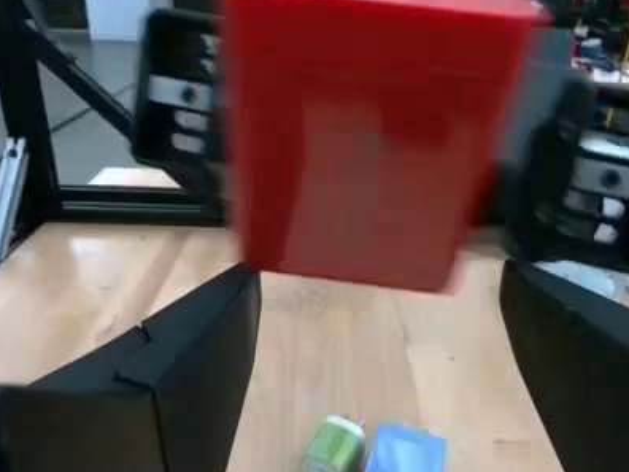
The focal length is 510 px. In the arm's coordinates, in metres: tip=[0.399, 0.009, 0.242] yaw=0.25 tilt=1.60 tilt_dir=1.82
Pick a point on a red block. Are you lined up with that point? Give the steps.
Red block: pixel (375, 45)
Going straight down, the gripper lands: below the picture
Error right in the picture: about -0.005 m
Error up in the picture: about -0.019 m, ignoring height (the point only appears above the landing spot because of the viewpoint)
Picture right, in the arm's axes = (cos(yaw), sin(yaw)) = (cos(0.25), sin(0.25)) = (0.969, 0.247)
Picture up, in the arm's axes = (-sin(yaw), cos(yaw)) = (-0.247, 0.969)
Move = error right * picture right + error up * picture up = -0.005 * (0.969, 0.247) + (-0.019) * (-0.247, 0.969) = (0.000, -0.020) m
New position = tip + move = (0.399, 0.009) + (0.000, -0.020) = (0.399, -0.011) m
Distance to move = sqrt(0.000^2 + (-0.020)^2) = 0.02000 m
Lined up (within 0.02 m)? 0.02000 >= 0.02, so no
